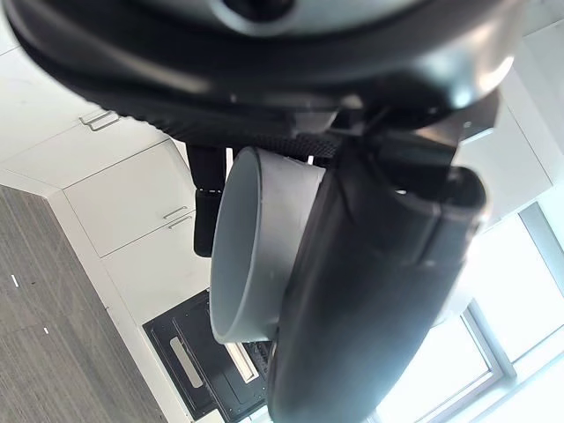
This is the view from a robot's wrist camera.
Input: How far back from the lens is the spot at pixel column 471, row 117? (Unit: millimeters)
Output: About 55 millimeters from the camera.
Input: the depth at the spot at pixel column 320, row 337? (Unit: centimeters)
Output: 7 centimeters from the camera.
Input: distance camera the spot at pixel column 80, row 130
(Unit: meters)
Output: That's 1.11 meters.
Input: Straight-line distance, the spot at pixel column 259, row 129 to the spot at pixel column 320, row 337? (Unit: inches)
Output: Approximately 2 inches.
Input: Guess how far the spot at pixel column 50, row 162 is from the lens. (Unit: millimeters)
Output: Somewhere near 1171 millimeters.
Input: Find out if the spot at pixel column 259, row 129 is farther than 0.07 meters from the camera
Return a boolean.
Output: False
